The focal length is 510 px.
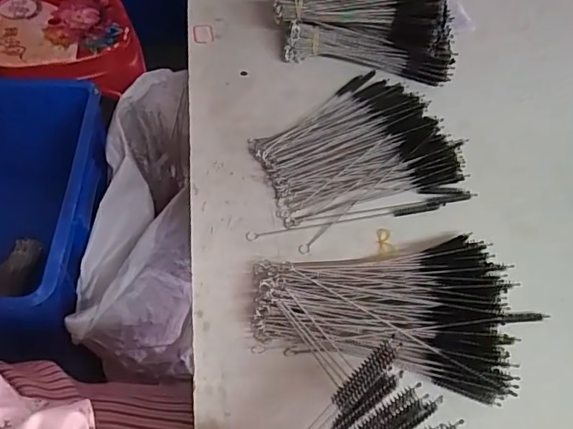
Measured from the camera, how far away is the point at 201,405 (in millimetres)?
384

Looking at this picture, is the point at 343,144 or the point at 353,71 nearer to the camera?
the point at 343,144

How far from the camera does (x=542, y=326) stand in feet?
1.436

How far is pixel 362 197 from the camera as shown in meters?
0.509

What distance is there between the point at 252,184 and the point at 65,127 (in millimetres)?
537

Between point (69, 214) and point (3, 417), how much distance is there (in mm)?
455

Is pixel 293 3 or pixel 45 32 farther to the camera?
pixel 45 32

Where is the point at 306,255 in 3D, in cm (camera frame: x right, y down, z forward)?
(1.8, 3.8, 46.7)

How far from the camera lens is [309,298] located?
41.7cm

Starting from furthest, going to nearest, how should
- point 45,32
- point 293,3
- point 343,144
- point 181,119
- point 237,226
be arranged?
point 45,32, point 181,119, point 293,3, point 343,144, point 237,226

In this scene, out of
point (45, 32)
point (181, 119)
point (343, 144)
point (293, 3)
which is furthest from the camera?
point (45, 32)

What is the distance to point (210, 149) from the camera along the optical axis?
54.5cm

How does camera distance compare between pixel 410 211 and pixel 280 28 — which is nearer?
pixel 410 211

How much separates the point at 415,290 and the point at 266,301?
12.5 centimetres

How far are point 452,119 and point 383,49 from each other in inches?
4.76

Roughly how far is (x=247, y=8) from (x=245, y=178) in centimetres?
31.7

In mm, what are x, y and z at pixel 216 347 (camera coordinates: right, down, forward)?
(-56, 107, 409)

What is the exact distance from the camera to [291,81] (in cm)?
61.3

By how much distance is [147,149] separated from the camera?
0.874 metres

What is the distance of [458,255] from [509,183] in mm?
145

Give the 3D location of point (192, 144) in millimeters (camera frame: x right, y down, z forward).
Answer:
(-102, -76, 554)

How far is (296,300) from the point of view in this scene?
0.413 m

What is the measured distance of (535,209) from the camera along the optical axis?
52.6 centimetres
